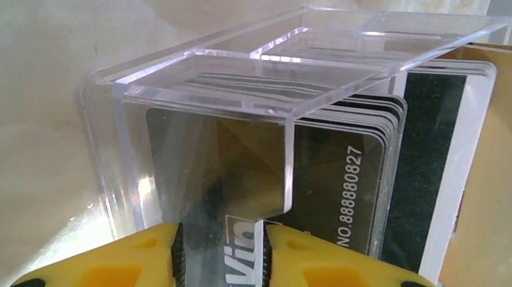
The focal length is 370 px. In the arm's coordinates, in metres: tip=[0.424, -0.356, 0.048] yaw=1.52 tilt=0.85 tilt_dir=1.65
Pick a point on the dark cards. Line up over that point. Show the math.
Dark cards: pixel (338, 160)
Spot straight below the gripper: (222, 241)
Error right in the picture ~ 0.010 m
Error up in the picture ~ 0.028 m
Picture right, in the arm's axes = (cos(yaw), sin(yaw)) = (cos(1.52), sin(1.52)) = (0.051, 0.999)
Picture up, in the arm's axes = (-sin(yaw), cos(yaw)) = (-0.999, 0.051)
Move = error right * picture right + error up * picture up = 0.010 * (0.051, 0.999) + 0.028 * (-0.999, 0.051) = (-0.027, 0.011) m
Goal = tip + move = (0.424, -0.356) + (-0.027, 0.011) = (0.397, -0.345) m
Distance to move = sqrt((-0.027)**2 + 0.011**2) = 0.029 m
Lined up before the move (within 0.02 m)? 0.029 >= 0.02, so no
